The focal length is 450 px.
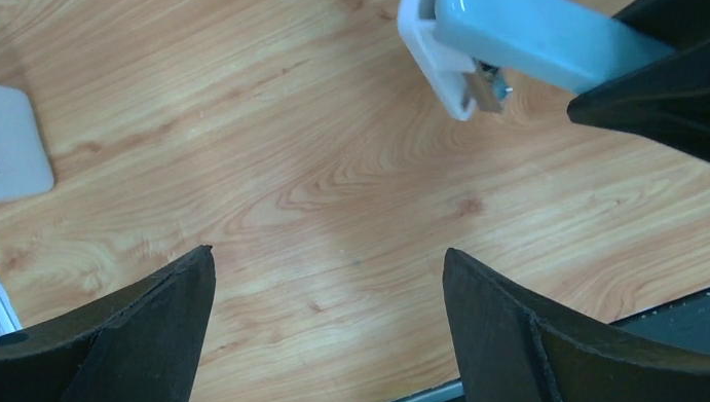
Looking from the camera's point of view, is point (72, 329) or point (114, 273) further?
point (114, 273)

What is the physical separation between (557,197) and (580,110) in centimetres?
13.2

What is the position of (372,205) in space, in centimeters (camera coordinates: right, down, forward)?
(1.2, 0.3, 31.4)

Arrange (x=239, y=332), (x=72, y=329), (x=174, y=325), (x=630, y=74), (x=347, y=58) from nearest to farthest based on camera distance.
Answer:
(x=72, y=329) < (x=174, y=325) < (x=630, y=74) < (x=347, y=58) < (x=239, y=332)

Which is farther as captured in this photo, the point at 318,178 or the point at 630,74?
the point at 318,178

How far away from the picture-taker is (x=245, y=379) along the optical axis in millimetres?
328

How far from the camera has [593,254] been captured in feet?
1.042

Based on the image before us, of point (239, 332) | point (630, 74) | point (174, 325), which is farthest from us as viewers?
point (239, 332)

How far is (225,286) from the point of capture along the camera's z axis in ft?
1.051

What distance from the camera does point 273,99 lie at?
1.002 ft

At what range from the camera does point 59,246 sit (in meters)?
0.317

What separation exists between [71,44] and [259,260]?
0.202 meters

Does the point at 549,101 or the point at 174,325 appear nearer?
the point at 174,325

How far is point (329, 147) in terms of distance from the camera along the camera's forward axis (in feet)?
1.015

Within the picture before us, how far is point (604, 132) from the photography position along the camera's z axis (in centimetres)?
30.8

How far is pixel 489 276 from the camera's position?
0.116 meters

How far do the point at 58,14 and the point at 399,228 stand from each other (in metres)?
0.282

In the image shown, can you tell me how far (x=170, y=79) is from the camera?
0.304m

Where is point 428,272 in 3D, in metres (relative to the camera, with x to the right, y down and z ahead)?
(0.052, 0.051, 0.319)

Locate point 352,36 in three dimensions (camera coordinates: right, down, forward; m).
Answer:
(-0.002, -0.111, 0.301)

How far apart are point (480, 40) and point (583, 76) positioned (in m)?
0.044

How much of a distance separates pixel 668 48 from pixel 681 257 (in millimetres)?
193

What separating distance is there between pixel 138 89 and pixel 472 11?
0.236m
